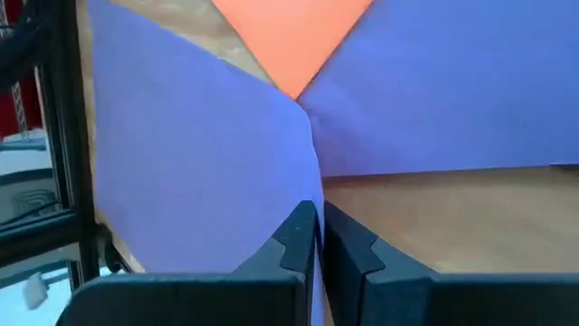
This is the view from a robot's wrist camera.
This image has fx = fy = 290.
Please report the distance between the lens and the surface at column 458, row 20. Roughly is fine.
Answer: 0.08 m
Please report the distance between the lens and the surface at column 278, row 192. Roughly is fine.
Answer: 0.14 m
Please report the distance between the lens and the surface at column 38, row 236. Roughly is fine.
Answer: 0.34 m
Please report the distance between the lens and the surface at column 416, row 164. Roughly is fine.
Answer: 0.10 m
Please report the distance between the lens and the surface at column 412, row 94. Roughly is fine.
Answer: 0.10 m
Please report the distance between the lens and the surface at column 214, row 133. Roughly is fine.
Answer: 0.17 m
